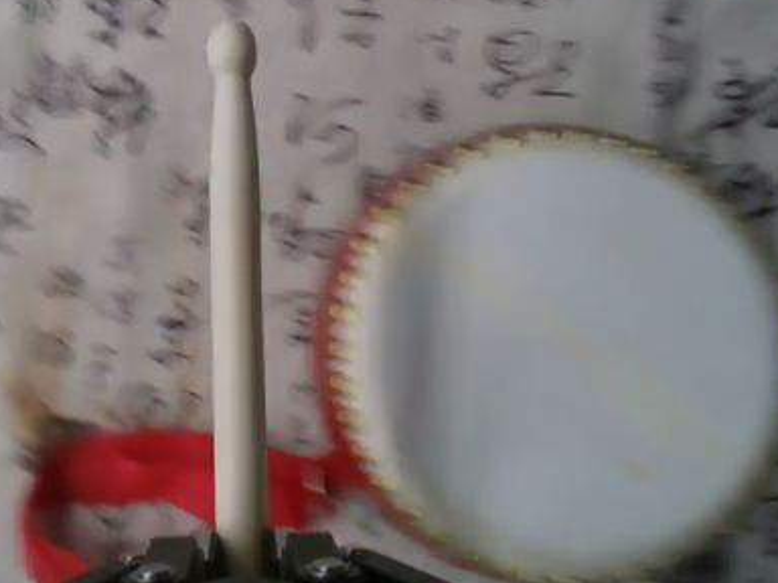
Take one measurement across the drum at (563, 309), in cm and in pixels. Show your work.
True size ≈ 16.3 cm
Endpoints: (500, 575), (605, 134)
Size in the image = √((605 − 500)² + (575 − 134)²) = 453 px
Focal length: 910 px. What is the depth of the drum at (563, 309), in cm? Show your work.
Depth = focal length × true size ÷ size in the image = 910 × 16.3 ÷ 453 = 32.7 cm
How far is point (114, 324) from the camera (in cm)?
45.0
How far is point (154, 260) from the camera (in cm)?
45.0
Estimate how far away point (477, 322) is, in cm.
32.4
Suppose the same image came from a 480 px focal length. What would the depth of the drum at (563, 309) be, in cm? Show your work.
Depth = focal length × true size ÷ size in the image = 480 × 16.3 ÷ 453 = 17.3 cm
